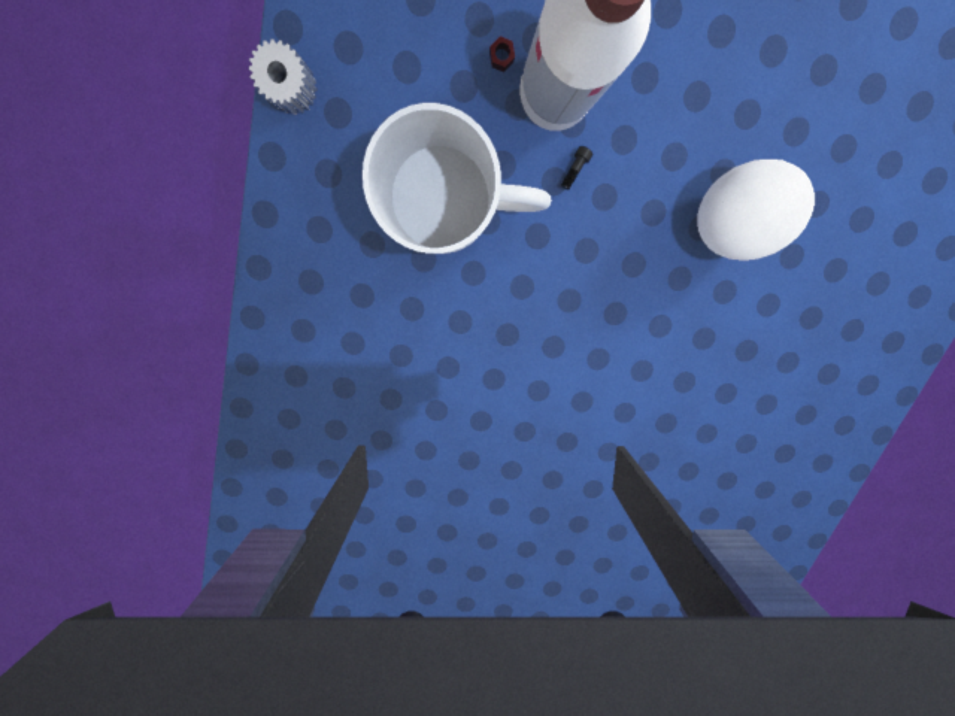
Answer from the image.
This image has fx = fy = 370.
How far should the hand move laterally to line up with the gear? Use a full sentence. Answer: The left/right displacement of the gear relative to the tool tip is 142 millimeters to the left.
Figure out the distance from the fingertips to the mug. Use a full sentence. Answer: The mug is located 227 millimeters from the end effector's fingertips.
How far sideways must you move the gripper to be aligned with the bolt? Use a full sentence. Answer: Lining my fingers up with the bolt takes a sideways move of 69 millimeters to the right.
What's the depth to the nut? Use a full sentence. Answer: The range from the camera to the nut is 260 millimeters.
